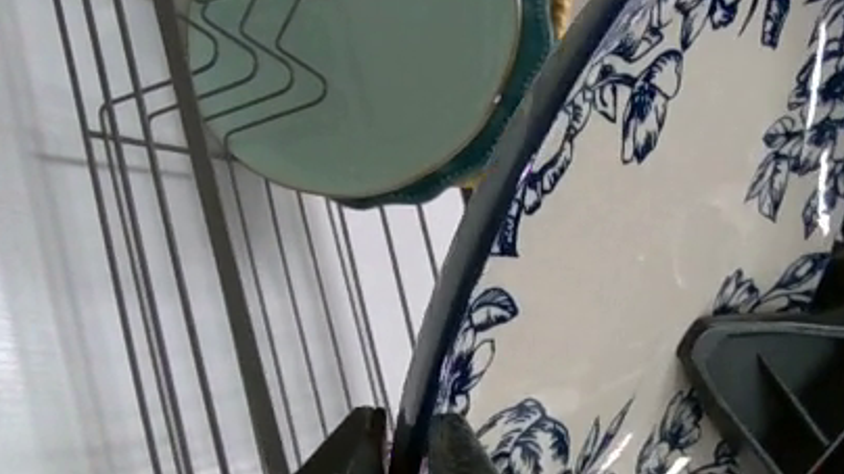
Query: How far forward of the tool tip is the floral plate seen at [671, 178], along the tool axis?
(a) 9.8 in
(b) 5.3 in
(c) 1.6 in
(d) 2.9 in
Result: d
Query: Determine the left-right offset of the floral plate seen at [671, 178] from the fingertips.
(a) 2.5 in to the right
(b) 2.5 in to the left
Result: a
Query: how far left-right is the pale mint plate seen at [356, 9] relative to the hand
(a) 1.5 in to the left
(b) 1.5 in to the right
Result: a
Query: From where this photo was taken, how far away is the pale mint plate seen at [356, 9]?
(a) 30.4 in
(b) 17.9 in
Result: b
